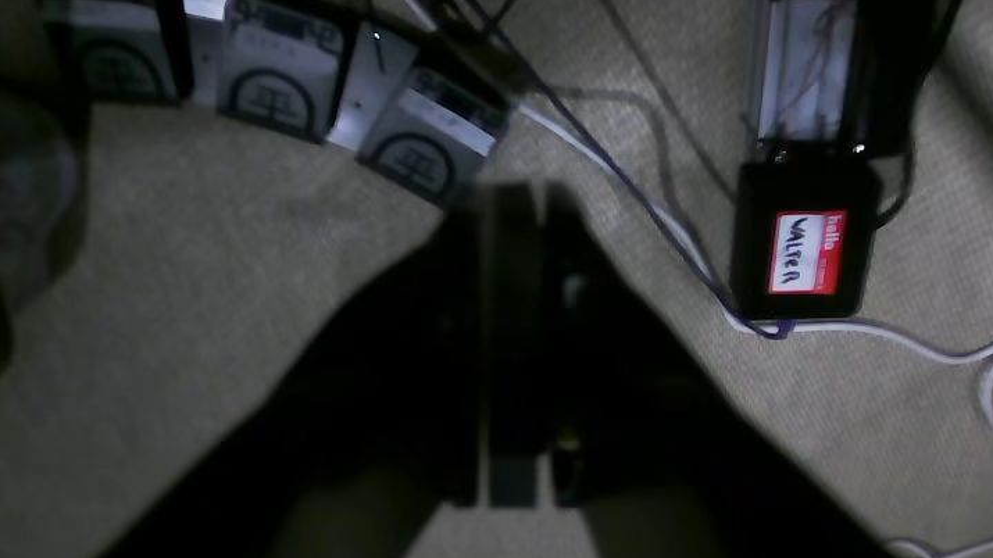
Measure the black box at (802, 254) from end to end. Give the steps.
Real span ≈ 13.6 cm
Endpoints: (797, 318), (812, 154)
Apparent span = √((812 - 797)² + (318 - 154)²) = 165 px
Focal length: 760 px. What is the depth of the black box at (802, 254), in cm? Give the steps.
Depth = focal length · real span / apparent span = 760 · 13.6 / 165 = 62.6 cm
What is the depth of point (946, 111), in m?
0.650
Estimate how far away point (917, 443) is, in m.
0.845
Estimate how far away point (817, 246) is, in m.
0.587
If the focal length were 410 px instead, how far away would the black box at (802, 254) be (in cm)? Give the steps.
Depth = focal length · real span / apparent span = 410 · 13.6 / 165 = 33.8 cm
